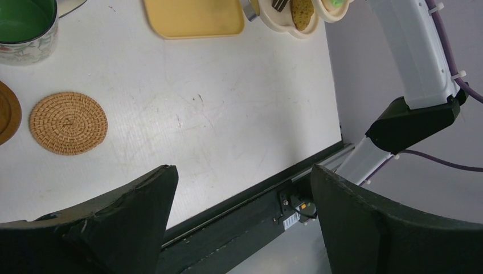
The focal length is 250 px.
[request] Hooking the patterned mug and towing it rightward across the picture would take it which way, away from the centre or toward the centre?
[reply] toward the centre
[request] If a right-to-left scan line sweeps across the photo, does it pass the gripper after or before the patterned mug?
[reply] before
